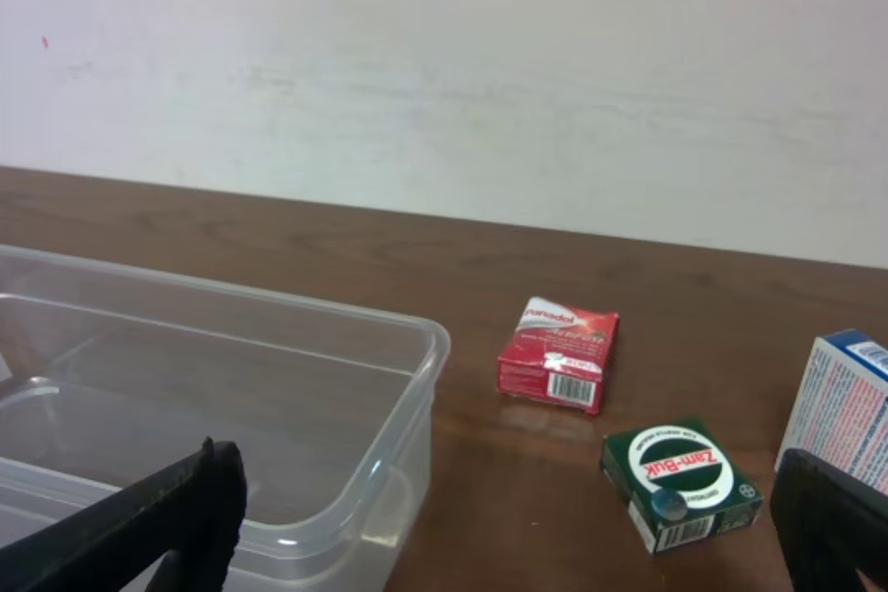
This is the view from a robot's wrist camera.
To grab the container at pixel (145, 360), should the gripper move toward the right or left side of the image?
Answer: left
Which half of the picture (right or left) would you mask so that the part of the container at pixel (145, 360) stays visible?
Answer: right
